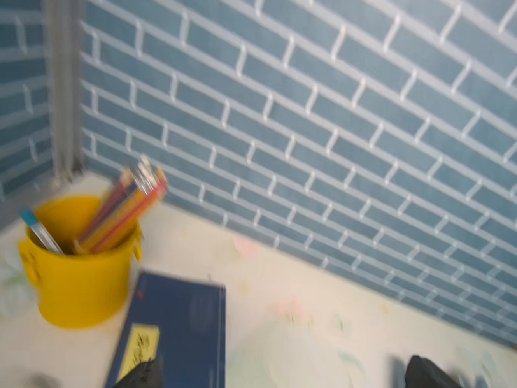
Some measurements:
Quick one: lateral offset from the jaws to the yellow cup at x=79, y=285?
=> left 207mm
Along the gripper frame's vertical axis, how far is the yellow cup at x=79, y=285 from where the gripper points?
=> down 93mm
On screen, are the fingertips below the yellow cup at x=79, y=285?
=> yes
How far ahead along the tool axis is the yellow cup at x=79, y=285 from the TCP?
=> 144mm
